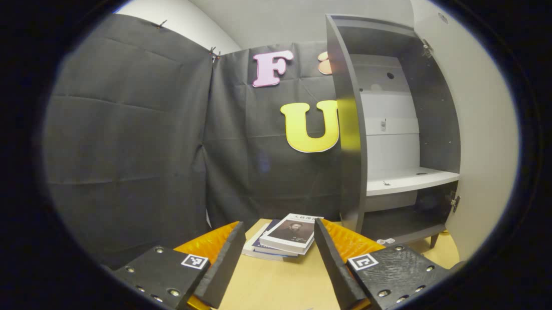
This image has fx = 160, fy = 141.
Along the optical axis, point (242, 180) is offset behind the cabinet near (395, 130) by 0.415 m.
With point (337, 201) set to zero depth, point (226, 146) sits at 0.150 m.
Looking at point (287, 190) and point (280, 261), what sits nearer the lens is point (280, 261).
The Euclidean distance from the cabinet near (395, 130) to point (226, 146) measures 0.945 m.
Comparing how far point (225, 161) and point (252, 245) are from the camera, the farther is point (225, 161).
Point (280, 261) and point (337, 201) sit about 0.500 m from each other.
